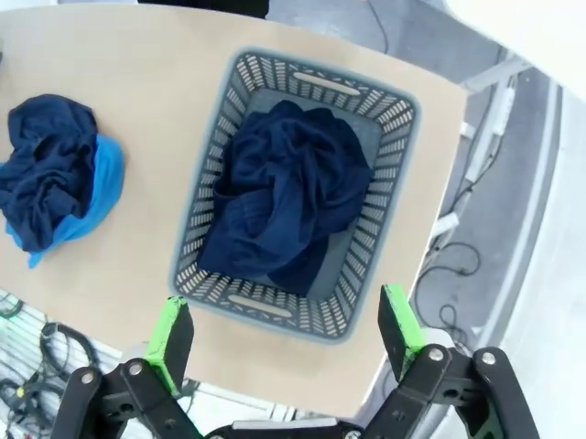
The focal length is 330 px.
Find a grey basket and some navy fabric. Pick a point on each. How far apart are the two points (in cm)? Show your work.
Grey basket: at (263, 78), depth ≈ 42.4 cm
Navy fabric: at (289, 189), depth ≈ 38.2 cm
Offset in the image plane ≈ 16.4 cm
Depth offset = 42.4 - 38.2 = 4.2 cm
Total distance = √(offset in the image plane² + depth offset²) = √(16.4² + 4.2²) = 16.9 cm
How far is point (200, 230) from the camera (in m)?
0.401
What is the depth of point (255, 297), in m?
0.451
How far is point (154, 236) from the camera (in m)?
0.487
